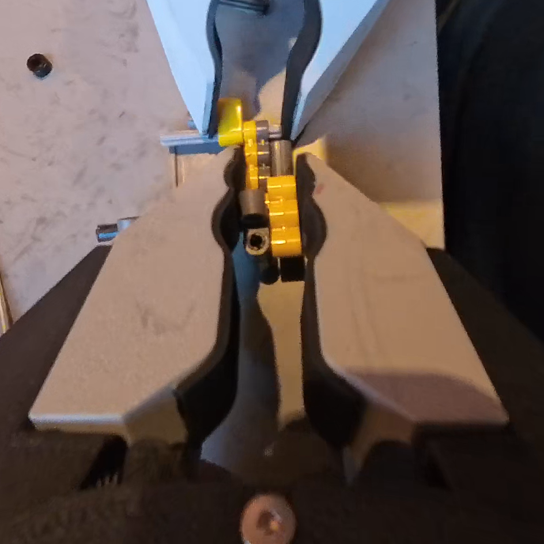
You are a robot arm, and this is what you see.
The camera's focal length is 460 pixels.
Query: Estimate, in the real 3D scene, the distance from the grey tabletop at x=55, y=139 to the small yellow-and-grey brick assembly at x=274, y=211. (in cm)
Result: 9.0 centimetres
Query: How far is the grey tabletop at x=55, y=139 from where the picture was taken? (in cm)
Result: 16.0 centimetres
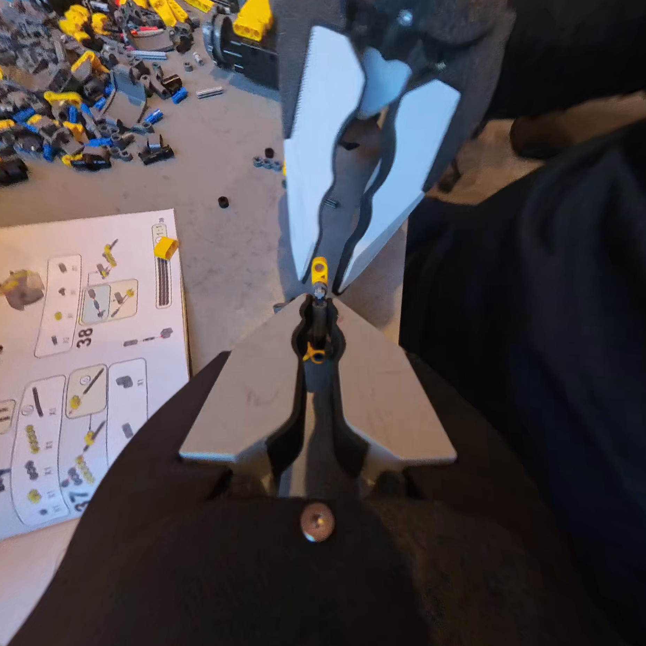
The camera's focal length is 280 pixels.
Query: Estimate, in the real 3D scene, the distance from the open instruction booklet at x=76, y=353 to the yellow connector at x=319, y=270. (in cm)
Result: 14.2 centimetres
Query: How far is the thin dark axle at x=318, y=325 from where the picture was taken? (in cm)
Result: 13.2 centimetres
